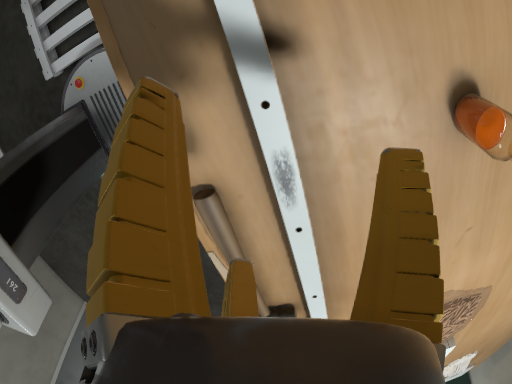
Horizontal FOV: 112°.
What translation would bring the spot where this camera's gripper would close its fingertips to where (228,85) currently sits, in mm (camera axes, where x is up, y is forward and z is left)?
(89, 81, 30)

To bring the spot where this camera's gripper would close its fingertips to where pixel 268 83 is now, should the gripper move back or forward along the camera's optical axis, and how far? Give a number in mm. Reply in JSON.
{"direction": "forward", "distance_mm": 41}

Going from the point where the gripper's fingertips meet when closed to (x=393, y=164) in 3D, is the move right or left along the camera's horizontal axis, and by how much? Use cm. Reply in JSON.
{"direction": "right", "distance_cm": 5.5}

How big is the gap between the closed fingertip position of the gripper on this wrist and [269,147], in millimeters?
78

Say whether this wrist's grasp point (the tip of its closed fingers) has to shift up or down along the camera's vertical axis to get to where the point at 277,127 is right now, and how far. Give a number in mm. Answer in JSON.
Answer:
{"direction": "up", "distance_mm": 45}

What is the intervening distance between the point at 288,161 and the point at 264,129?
0.034 m

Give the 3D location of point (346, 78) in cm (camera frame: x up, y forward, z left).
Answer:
(10.0, 20.6, -8.0)

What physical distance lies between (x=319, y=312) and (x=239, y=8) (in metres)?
0.382

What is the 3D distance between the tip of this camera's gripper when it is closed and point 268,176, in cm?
13.4

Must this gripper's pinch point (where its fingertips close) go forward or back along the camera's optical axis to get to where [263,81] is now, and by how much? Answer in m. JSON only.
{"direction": "forward", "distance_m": 0.040}

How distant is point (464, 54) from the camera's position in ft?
0.572

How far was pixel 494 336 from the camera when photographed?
672 millimetres

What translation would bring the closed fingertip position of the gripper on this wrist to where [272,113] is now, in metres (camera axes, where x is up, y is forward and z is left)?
(0.055, 0.054, -0.006)

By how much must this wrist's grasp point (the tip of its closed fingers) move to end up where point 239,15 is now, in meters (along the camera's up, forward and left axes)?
(0.115, 0.013, 0.017)

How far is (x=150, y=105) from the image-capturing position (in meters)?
0.083

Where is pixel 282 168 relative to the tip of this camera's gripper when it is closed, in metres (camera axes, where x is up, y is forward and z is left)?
(0.015, 0.081, -0.016)

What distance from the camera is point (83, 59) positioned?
66.8cm

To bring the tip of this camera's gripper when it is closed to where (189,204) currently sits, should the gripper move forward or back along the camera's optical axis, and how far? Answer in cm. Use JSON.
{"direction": "back", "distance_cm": 6.4}

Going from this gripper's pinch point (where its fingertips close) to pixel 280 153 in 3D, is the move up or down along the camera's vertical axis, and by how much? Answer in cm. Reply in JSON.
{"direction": "up", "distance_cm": 2.7}
